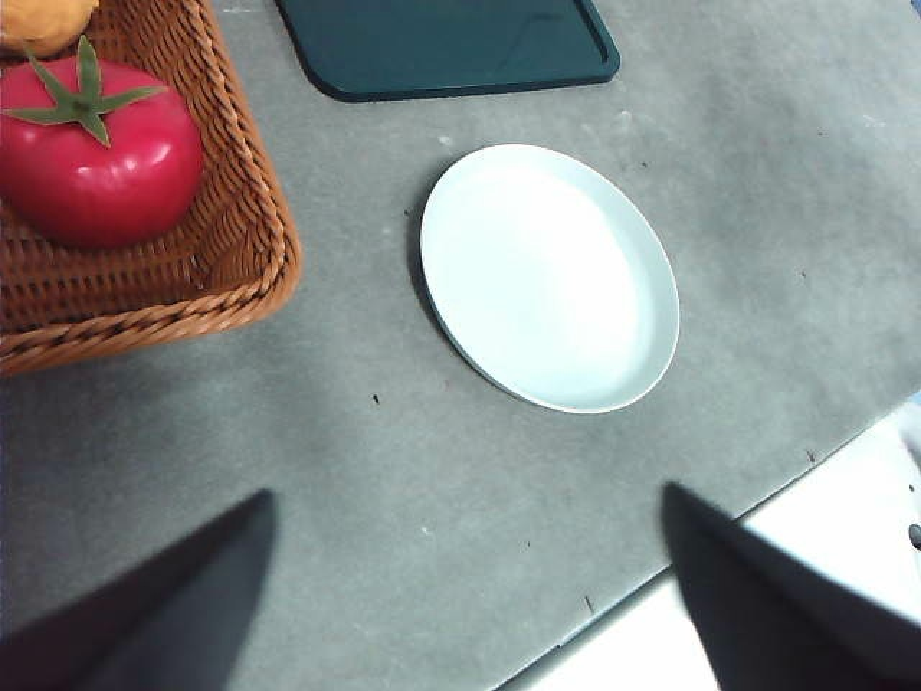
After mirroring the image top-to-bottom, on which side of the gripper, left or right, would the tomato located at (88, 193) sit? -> left
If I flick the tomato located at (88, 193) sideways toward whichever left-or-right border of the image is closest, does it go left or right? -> left
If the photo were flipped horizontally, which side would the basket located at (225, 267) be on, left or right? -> right
